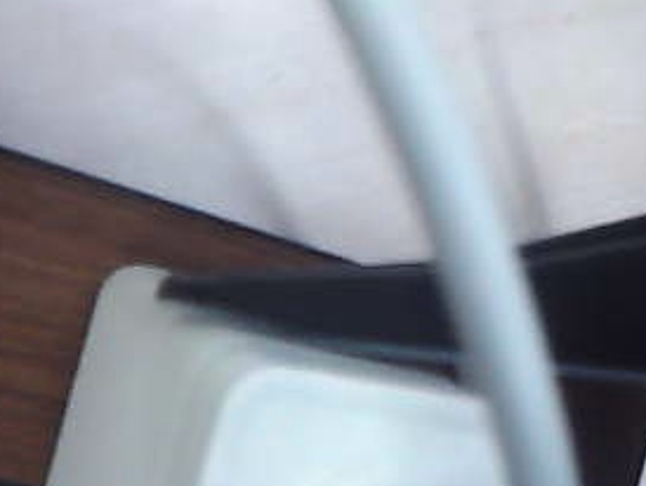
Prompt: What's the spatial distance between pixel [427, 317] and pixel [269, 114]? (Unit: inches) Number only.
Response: 3.4

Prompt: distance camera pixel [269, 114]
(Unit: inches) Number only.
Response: 7.4

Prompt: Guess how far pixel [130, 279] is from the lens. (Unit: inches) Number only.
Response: 5.7

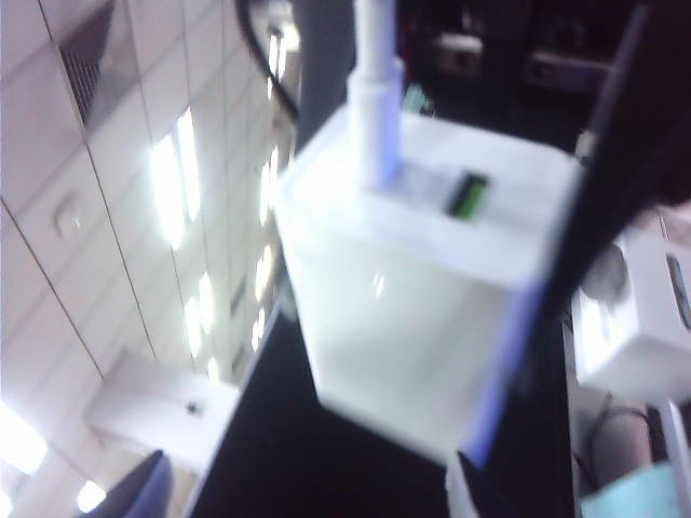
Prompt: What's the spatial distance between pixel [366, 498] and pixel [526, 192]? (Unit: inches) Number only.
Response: 14.7

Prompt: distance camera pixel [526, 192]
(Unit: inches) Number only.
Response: 3.0

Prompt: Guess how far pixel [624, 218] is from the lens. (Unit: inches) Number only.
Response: 3.4

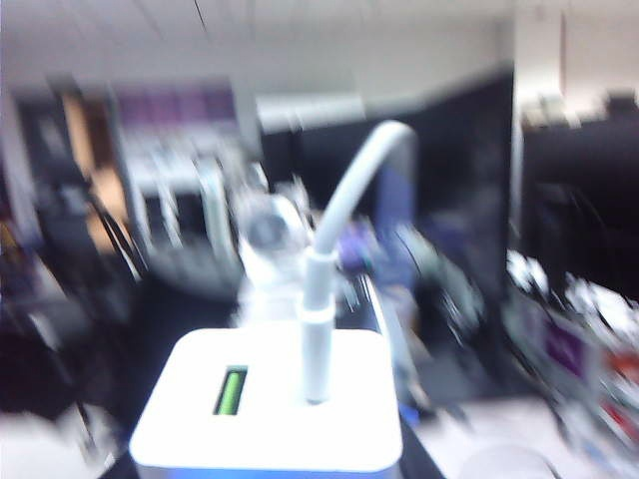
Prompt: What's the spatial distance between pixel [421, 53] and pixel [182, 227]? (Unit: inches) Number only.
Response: 127.1

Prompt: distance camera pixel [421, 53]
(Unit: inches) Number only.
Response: 200.1

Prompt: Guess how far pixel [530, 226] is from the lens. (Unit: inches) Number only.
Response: 39.9

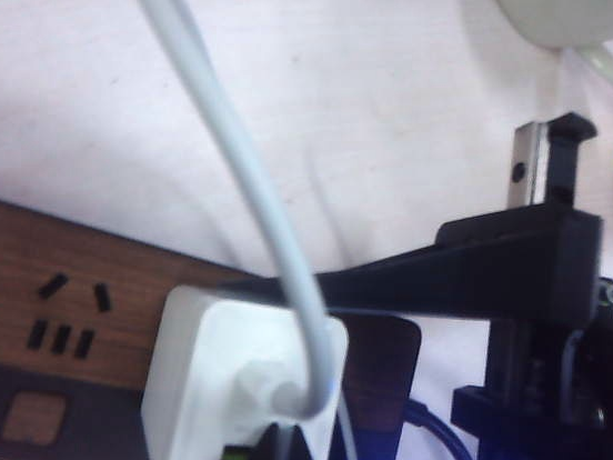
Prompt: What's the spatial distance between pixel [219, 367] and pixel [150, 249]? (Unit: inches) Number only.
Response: 2.7

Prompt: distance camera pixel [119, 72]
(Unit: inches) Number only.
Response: 7.2

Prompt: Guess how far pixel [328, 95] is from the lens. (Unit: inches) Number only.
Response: 8.4

